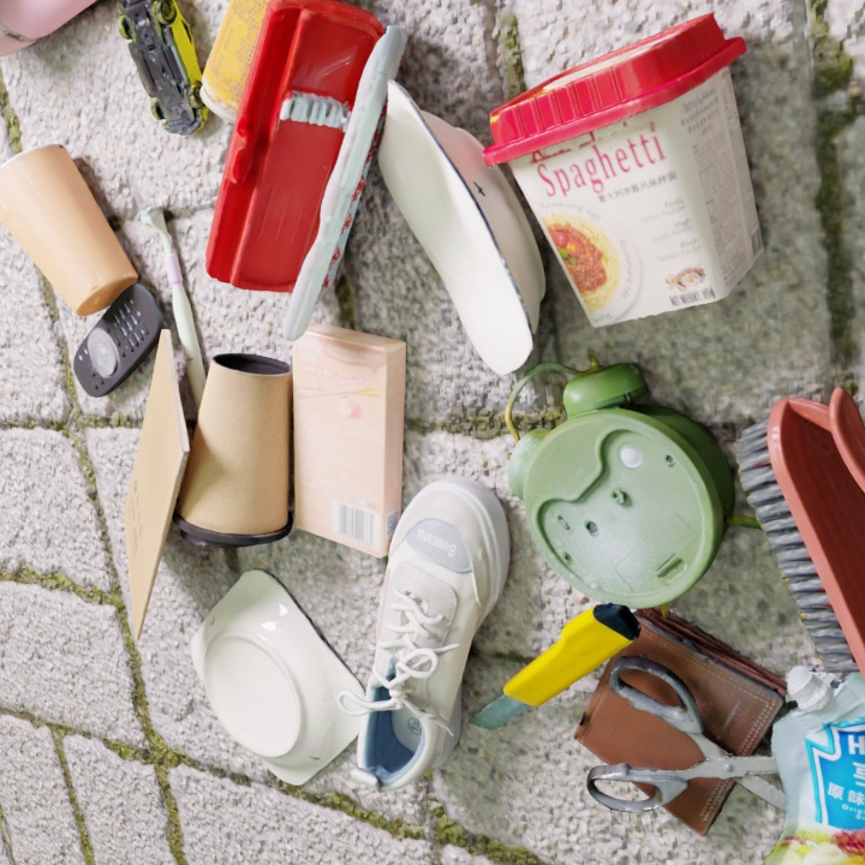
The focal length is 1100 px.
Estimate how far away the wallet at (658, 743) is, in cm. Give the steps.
Edges: (604, 667), (756, 755)
Actual size across the line of sight ~ 10.8 cm
Apparent size = sqrt((756 - 604)**2 + (755 - 667)**2) = 176 px
Distance = focal length * actual size / apparent size = 1100 * 10.8 / 176 = 67.5 cm
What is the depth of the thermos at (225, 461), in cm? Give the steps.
Edges: (233, 352), (233, 546)
Actual size across the line of sight ~ 14.4 cm
Apparent size = 546 - 352 = 194 px
Distance = focal length * actual size / apparent size = 1100 * 14.4 / 194 = 81.6 cm
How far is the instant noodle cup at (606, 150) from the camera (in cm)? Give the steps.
Edges: (483, 154), (746, 47)
Actual size across the line of sight ~ 14.5 cm
Apparent size = sqrt((746 - 483)**2 + (154 - 47)**2) = 284 px
Distance = focal length * actual size / apparent size = 1100 * 14.5 / 284 = 56.2 cm
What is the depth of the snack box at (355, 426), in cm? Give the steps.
Edges: (348, 330), (348, 546)
Actual size across the line of sight ~ 15.4 cm
Apparent size = 546 - 330 = 216 px
Distance = focal length * actual size / apparent size = 1100 * 15.4 / 216 = 78.4 cm
